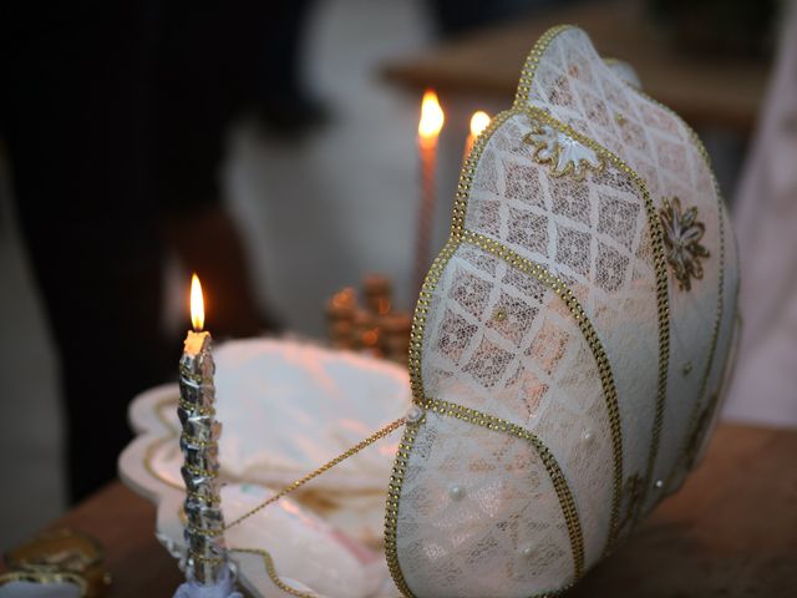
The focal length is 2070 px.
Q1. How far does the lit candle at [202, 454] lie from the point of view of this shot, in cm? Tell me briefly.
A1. 111.7 cm or so.

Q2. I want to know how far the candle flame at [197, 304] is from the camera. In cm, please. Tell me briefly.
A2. About 111.8 cm from the camera.

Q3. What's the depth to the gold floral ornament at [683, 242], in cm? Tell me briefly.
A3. About 117.5 cm.

